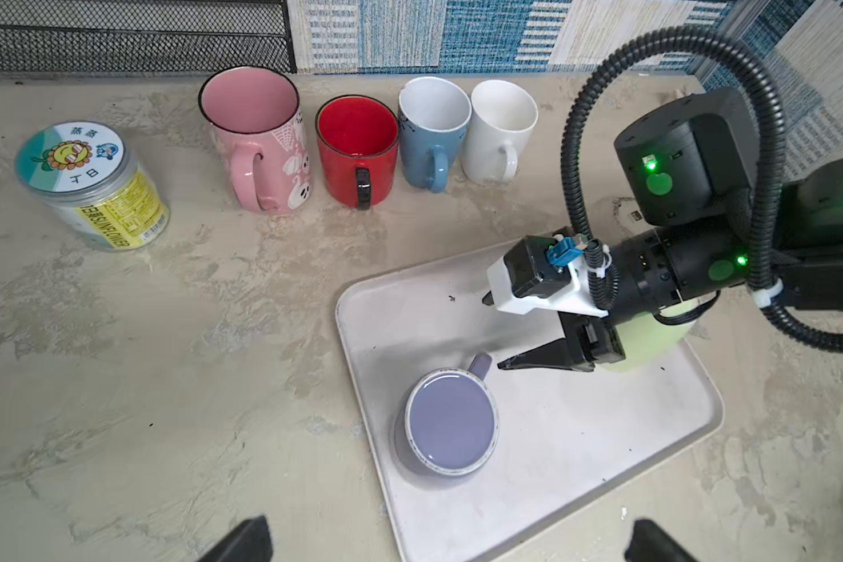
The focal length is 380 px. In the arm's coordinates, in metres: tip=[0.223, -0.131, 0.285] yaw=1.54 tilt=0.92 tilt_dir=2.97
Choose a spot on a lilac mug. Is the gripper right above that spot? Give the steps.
Lilac mug: at (248, 98)
Where the gripper would land: (389, 487)
Error right in the picture: about -0.164 m
Error up in the picture: about 0.333 m
Picture right, in the arm's axes = (cos(yaw), sin(yaw)) = (cos(1.54), sin(1.54)) = (0.031, 1.000)
Picture up, in the arm's axes = (-sin(yaw), cos(yaw)) = (-1.000, 0.031)
Move = error right * picture right + error up * picture up = -0.164 * (0.031, 1.000) + 0.333 * (-1.000, 0.031) = (-0.338, -0.154) m
New position = tip + move = (0.223, -0.131) + (-0.338, -0.154) = (-0.115, -0.285) m
Distance to move = sqrt((-0.338)^2 + (-0.154)^2) = 0.371 m
Lined up (within 0.02 m)? 0.371 >= 0.02, so no
